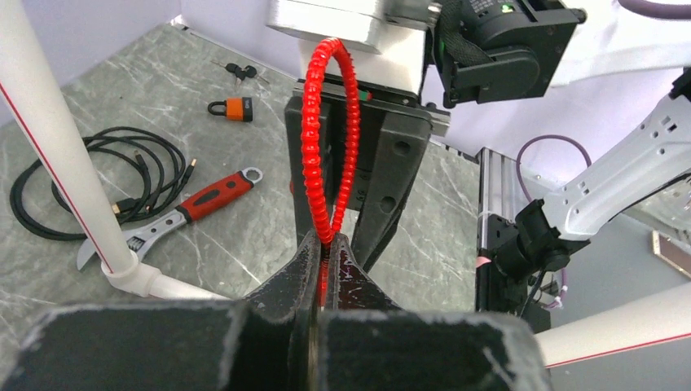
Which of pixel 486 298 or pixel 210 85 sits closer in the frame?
pixel 486 298

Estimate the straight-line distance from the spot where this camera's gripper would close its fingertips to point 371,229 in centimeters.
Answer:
4.3

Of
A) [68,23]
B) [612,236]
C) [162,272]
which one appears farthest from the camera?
[612,236]

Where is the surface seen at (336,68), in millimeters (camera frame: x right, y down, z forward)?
(-4, -62, 169)

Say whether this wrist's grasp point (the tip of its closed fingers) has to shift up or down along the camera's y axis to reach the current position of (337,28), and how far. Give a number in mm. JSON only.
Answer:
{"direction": "up", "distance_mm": 76}

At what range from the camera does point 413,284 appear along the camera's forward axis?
1.701 feet

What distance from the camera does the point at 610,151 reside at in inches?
15.70

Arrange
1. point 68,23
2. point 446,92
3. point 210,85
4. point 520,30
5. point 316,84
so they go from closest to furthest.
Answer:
point 316,84 → point 520,30 → point 446,92 → point 68,23 → point 210,85

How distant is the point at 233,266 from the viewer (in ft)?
1.478

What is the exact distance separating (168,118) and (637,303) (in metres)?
0.605

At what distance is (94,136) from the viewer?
48.5 cm

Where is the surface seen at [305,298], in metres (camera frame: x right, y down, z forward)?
(-0.009, 0.023, 0.080)

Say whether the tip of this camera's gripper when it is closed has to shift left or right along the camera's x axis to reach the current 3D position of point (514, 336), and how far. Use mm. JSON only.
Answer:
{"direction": "right", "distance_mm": 22}

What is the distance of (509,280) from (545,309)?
3.10 inches

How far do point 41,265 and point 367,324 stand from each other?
49.2cm

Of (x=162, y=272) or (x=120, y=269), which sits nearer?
(x=120, y=269)

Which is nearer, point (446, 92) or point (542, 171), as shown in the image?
point (446, 92)

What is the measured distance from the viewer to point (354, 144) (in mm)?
159

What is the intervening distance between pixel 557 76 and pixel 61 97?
310 mm

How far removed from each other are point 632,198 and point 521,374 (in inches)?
18.81

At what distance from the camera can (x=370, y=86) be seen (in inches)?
6.57

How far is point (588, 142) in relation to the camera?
2.318 feet

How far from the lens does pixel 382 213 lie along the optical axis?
0.601 feet

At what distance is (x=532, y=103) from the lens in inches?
26.59

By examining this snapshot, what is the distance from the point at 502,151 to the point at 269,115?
50.8cm

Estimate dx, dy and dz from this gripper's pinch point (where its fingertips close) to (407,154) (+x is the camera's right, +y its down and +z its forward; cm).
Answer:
(3.5, -3.7, 1.4)

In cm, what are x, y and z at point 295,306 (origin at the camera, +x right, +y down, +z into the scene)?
(-1.0, 2.3, 7.3)
